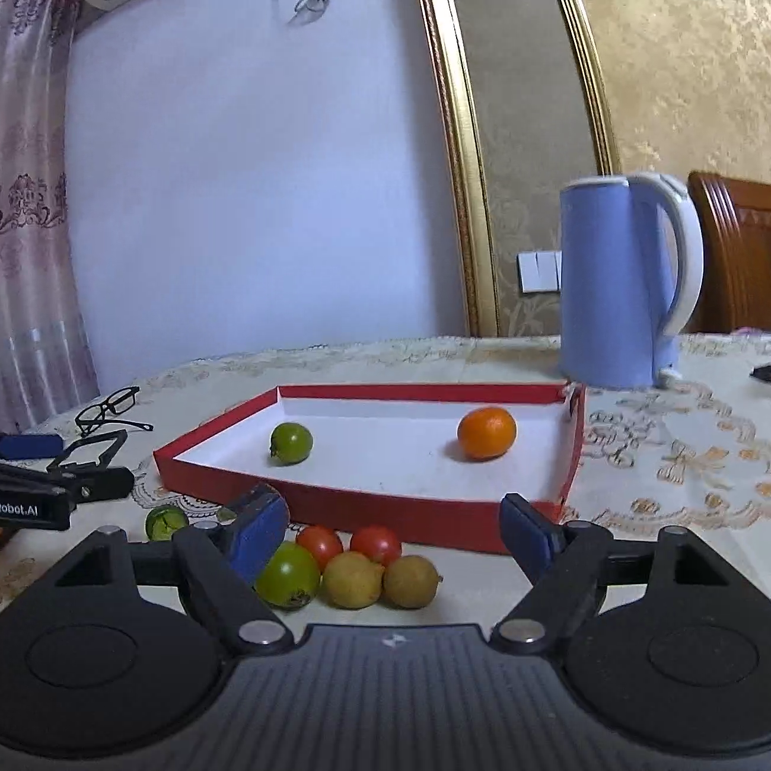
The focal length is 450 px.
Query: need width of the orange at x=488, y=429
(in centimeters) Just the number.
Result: 4.4
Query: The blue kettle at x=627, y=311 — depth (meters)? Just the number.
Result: 0.413
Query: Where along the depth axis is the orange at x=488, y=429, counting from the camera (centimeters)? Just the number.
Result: 31.5
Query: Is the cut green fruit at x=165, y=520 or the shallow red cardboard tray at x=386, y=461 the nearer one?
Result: cut green fruit
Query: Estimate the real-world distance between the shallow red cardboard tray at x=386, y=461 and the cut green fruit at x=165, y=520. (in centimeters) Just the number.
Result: 17.4
